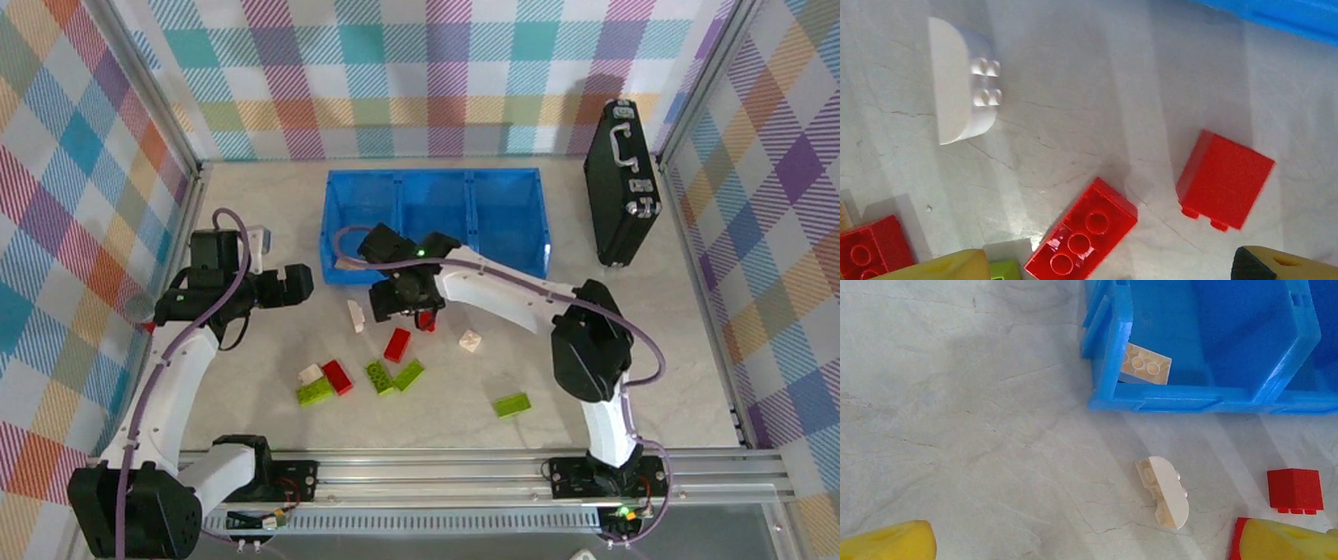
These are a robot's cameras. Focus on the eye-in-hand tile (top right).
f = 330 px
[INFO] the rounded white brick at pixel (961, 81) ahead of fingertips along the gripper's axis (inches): 3.6
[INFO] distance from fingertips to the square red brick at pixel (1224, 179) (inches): 3.4
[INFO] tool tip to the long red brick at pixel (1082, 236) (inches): 3.6
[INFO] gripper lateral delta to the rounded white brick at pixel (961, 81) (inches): left 2.9
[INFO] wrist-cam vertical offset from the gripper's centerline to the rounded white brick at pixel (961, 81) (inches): up 1.1
